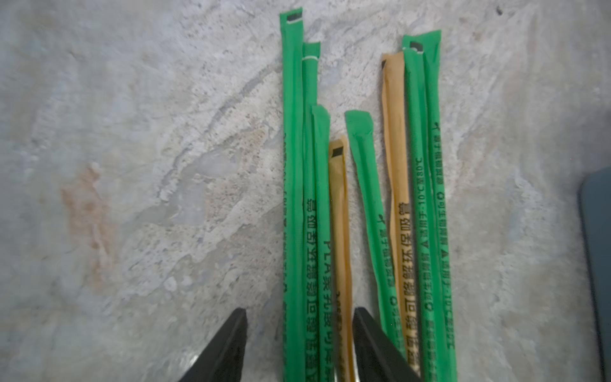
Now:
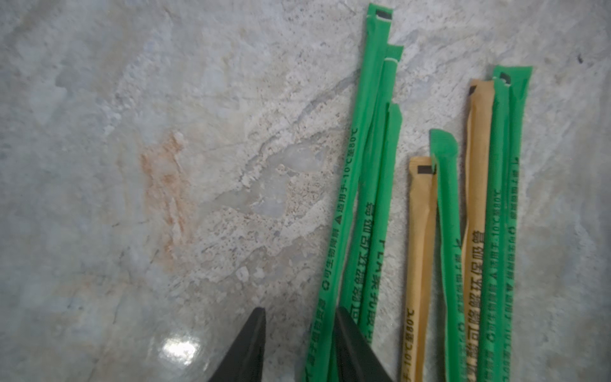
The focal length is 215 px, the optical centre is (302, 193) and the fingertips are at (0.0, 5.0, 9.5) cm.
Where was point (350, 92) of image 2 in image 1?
[258, 92]
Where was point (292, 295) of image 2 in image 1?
[222, 297]
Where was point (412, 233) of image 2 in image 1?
[333, 218]
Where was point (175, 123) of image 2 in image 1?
[90, 154]
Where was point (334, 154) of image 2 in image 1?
[249, 154]
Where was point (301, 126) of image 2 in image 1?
[213, 134]
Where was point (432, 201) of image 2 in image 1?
[345, 182]
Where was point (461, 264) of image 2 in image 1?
[388, 238]
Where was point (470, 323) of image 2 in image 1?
[405, 295]
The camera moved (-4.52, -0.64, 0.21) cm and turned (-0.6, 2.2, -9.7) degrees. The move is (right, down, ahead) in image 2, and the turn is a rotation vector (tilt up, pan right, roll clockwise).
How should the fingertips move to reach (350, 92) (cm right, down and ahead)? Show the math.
Same point in image 1: (258, 92)
Lens distortion: small
With the camera's turn undone = (258, 92) rotated by (0.6, -2.2, 9.7) degrees = (267, 82)
Shift in x = 267 - 350 = -83 px
Pixels from centre = 267 - 302 = -35 px
Depth = (focal length * move right - pixels from centre * move ahead) / shift = (215 * (-4.52) - (-35) * 0.21) / (-83) = (-971.8 - (-7.35)) / (-83) = -964.45 / (-83) = 11.6 cm
Right of the camera ≈ 2.6 cm
Down from the camera ≈ -5.1 cm
Offset = (right, down, depth) - fingertips = (2.6, -5.1, 11.6) - (0.0, 5.0, 9.5) = (2.6, -10.1, 2.1) cm
Would the fingertips close on that exact spot? no
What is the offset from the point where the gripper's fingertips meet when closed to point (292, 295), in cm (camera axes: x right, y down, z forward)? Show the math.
Same point in image 1: (222, 297)
Lens distortion: small
With the camera's turn undone = (222, 297) rotated by (0.6, -2.2, 9.7) degrees = (196, 280)
Shift in x = 196 - 292 = -96 px
Pixels from centre = 196 - 302 = -106 px
Depth = (focal length * move right - pixels from centre * move ahead) / shift = (215 * (-4.52) - (-106) * 0.21) / (-96) = (-971.8 - (-22.26)) / (-96) = -949.54 / (-96) = 9.9 cm
Right of the camera ≈ -0.5 cm
Down from the camera ≈ 4.4 cm
Offset = (right, down, depth) - fingertips = (-0.5, 4.4, 9.9) - (0.0, 5.0, 9.5) = (-0.5, -0.6, 0.4) cm
Would the fingertips close on that exact spot? maybe
